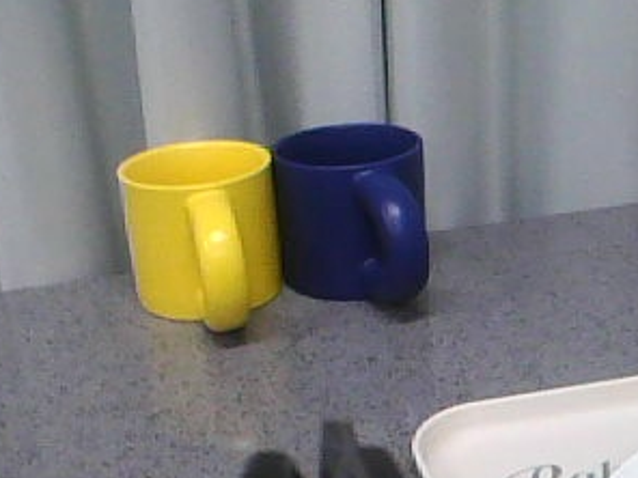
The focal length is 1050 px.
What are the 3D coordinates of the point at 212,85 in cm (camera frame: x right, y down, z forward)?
(-6.5, -9.4, 65.2)

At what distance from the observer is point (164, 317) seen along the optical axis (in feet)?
1.993

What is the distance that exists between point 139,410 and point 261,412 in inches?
2.42

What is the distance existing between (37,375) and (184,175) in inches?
6.15

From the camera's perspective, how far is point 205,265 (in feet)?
1.781

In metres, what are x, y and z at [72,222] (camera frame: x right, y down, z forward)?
(-0.155, -0.010, 0.665)

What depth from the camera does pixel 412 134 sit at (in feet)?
2.047

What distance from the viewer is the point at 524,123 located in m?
0.694

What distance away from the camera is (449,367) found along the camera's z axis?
0.526 m

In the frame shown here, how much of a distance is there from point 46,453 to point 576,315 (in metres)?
0.282

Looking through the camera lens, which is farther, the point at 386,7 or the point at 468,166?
the point at 468,166

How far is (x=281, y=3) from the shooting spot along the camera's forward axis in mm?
655

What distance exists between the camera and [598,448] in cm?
44.4

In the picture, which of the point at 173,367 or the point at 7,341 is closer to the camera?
the point at 173,367

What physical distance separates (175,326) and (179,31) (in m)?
0.177

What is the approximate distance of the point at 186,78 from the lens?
2.110ft

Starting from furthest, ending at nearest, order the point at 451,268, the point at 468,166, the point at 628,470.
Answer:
the point at 468,166
the point at 451,268
the point at 628,470

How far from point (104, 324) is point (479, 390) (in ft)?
0.745

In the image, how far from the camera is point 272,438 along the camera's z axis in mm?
476

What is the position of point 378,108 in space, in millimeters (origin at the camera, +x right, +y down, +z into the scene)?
(37, -82, 669)

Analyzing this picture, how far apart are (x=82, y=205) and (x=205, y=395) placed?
20.0cm

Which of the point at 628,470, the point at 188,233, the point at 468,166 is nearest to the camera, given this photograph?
the point at 628,470

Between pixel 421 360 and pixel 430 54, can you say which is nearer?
pixel 421 360
